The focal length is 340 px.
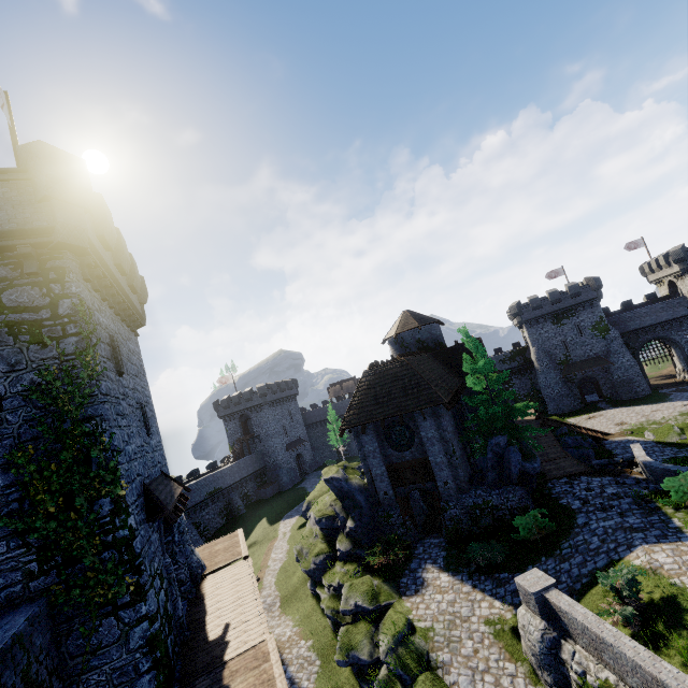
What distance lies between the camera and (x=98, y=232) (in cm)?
1323

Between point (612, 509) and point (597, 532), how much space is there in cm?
166

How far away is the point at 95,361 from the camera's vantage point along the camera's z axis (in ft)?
35.2

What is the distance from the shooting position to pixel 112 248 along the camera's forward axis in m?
14.4

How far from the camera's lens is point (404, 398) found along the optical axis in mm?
21062

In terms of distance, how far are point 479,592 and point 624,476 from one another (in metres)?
9.63

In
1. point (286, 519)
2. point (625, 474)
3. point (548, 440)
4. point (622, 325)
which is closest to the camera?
point (625, 474)

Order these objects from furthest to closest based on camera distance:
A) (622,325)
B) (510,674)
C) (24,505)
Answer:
(622,325)
(510,674)
(24,505)

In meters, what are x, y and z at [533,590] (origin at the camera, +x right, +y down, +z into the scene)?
(6.42, 8.34, 11.63)

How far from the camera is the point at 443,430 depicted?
20156 mm

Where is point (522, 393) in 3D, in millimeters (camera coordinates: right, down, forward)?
(28503, 7960, 54781)

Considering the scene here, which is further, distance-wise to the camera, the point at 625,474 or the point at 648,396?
the point at 648,396

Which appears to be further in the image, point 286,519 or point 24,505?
point 286,519

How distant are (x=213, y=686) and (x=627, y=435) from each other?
109 ft

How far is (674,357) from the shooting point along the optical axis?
4997cm

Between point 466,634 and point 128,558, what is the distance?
12.9 m

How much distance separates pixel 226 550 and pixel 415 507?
11.8 meters

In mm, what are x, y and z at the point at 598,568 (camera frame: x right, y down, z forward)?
(9411, 8297, 12734)

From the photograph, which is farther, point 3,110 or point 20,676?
point 3,110

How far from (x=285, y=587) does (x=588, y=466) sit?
2186 centimetres

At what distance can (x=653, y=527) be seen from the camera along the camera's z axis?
42.9 ft

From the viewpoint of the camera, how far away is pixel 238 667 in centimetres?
1012

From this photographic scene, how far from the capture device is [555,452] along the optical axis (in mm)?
23250
